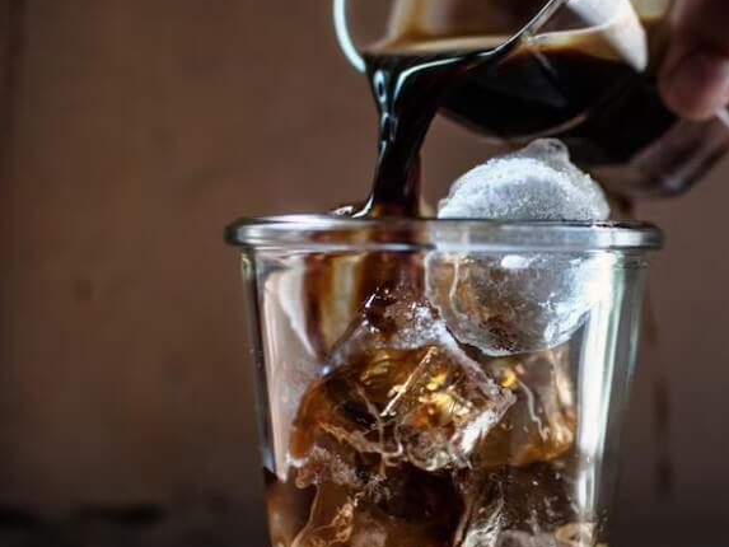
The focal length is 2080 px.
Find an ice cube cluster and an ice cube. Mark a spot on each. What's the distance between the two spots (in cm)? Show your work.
Ice cube cluster: at (451, 425), depth: about 40.6 cm
Ice cube: at (393, 396), depth: about 40.7 cm
Gap in the image plane: about 1.3 cm
Depth gap = 40.7 - 40.6 = 0.1 cm
Straight-line distance = sqrt(gap in the image plane^2 + depth gap^2) = sqrt(1.3^2 + 0.1^2) = 1.3 cm
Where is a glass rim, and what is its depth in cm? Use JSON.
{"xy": [437, 233], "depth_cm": 40.0}
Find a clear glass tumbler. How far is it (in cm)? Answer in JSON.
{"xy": [442, 431], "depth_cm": 40.5}
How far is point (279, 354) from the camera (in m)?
0.423
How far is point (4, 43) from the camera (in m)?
0.554
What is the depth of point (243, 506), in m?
0.559
